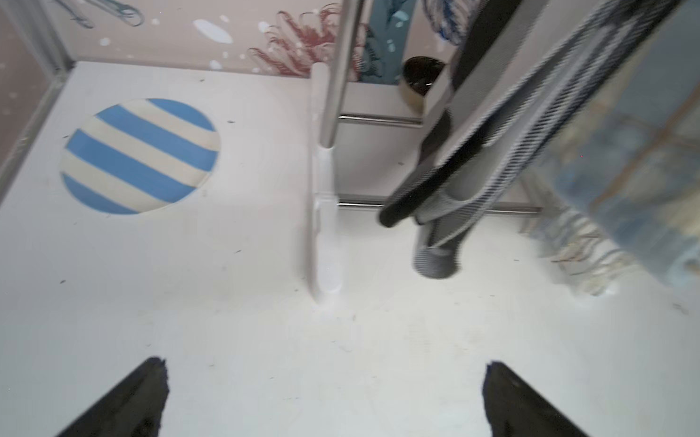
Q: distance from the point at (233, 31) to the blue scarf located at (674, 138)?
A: 60.0 cm
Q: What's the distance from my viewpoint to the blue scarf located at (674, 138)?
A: 28.4 cm
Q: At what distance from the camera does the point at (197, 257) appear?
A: 38.5 cm
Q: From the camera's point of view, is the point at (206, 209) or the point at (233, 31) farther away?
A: the point at (233, 31)
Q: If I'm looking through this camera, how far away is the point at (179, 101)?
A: 49.6 cm
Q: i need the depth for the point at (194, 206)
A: 41.5 cm
